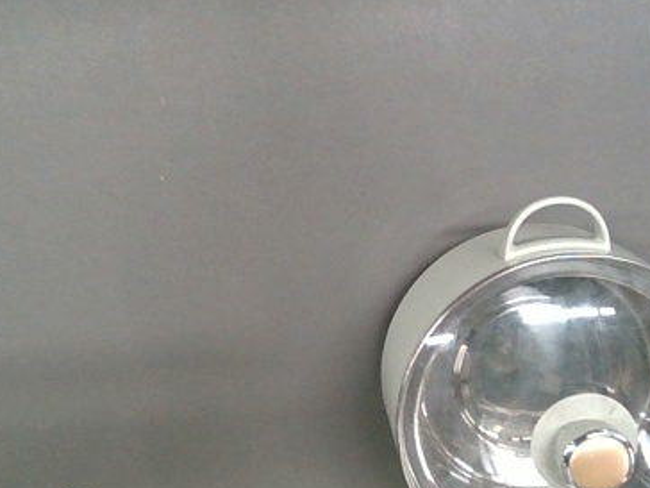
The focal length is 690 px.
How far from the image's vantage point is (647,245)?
1.881 feet

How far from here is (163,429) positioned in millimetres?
605

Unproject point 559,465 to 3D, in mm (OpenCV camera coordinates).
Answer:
(146, 138, 421)

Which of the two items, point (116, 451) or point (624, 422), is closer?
point (624, 422)

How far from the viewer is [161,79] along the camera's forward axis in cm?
55.7

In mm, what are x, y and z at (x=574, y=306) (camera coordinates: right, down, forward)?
(189, 47, 518)

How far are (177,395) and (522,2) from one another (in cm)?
43.2

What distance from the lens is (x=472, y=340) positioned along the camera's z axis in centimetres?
52.5

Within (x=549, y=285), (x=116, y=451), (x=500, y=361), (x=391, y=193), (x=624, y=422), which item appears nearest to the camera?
(x=624, y=422)

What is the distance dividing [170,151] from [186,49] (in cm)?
8.1

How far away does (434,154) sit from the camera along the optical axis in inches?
22.21

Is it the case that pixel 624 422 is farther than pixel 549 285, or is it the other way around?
pixel 549 285

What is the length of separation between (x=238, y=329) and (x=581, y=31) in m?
0.369

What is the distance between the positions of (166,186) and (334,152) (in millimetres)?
140

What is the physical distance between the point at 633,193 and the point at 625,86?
87 millimetres

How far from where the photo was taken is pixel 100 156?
1.861 feet

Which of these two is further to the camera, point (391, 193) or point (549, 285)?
point (391, 193)

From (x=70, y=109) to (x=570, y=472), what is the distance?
1.499ft

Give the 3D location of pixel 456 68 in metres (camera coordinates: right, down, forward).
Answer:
(0.104, -0.139, 0.553)

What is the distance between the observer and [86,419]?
604mm

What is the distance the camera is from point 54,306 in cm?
58.8

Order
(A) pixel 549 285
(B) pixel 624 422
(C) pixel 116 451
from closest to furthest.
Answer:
(B) pixel 624 422 < (A) pixel 549 285 < (C) pixel 116 451

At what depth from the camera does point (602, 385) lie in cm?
54.0
